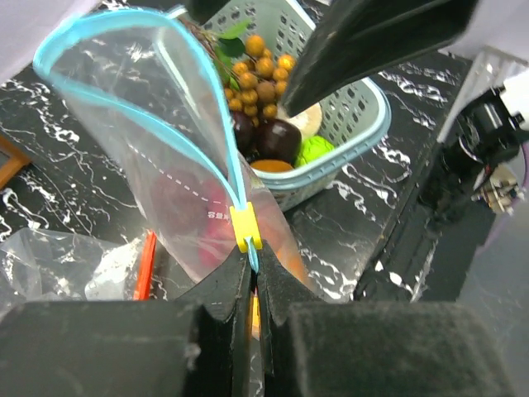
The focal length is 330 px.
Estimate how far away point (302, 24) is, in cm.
42.5
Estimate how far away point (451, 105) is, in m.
0.583
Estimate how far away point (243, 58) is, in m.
0.441
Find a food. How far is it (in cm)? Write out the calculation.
Pixel: (278, 140)
Endpoints: (256, 136), (300, 144)
Size in pixels = √((300 − 256)² + (144 − 136)²) = 45 px
True size ≈ 6.3 cm
Depth = focal length × true size ÷ size in pixels = 330 × 6.3 ÷ 45 = 46.2 cm
